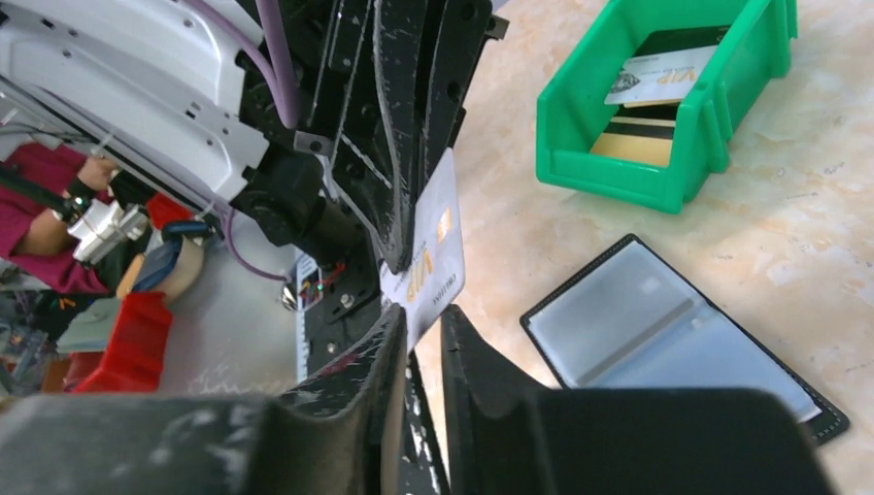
side offset from the fingertips to the holder at x=670, y=330	Right: 14.2 cm.
pale card position in the image	x=434, y=254
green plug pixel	Not in this picture.
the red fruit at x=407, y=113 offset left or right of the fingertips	Red fruit not found.
